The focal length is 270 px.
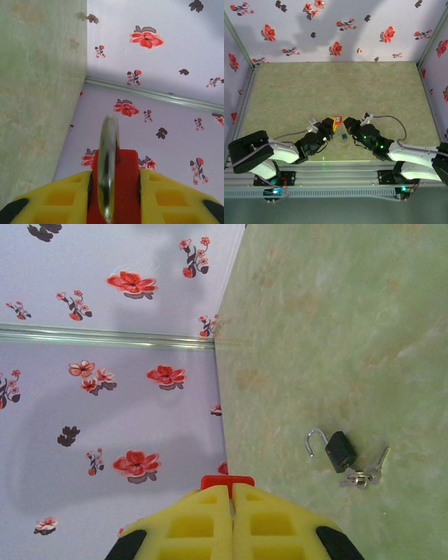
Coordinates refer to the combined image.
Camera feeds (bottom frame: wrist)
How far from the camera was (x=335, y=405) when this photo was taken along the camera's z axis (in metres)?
0.285

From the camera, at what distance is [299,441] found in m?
0.355

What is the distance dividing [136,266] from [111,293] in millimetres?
114

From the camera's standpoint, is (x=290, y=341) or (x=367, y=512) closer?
(x=367, y=512)

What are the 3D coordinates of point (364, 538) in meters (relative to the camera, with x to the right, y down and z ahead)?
(0.125, 0.131, 0.242)

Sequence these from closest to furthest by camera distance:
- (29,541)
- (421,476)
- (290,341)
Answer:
(421,476)
(290,341)
(29,541)

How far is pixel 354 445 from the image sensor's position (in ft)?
0.844

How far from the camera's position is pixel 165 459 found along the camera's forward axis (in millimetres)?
735

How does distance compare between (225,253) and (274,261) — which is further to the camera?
(225,253)

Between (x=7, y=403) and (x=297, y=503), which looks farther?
(x=7, y=403)

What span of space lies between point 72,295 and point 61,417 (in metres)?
0.320

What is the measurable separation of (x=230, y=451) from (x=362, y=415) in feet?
1.439

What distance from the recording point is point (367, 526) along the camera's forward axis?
24.0 centimetres

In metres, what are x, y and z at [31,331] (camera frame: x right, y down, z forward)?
(-0.559, -0.175, 0.774)

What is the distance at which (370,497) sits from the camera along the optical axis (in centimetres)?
23.8

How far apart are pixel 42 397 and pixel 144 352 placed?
0.304 m

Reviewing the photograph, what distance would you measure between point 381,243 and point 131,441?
0.687 metres

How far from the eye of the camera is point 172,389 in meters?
0.828

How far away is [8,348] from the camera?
0.754m

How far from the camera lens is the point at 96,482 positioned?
669 mm

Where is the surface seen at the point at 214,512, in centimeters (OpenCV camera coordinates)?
(-0.3, 3.0, 6.9)

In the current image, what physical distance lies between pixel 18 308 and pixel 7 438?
33.7 cm

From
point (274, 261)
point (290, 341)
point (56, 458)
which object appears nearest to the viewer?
point (290, 341)
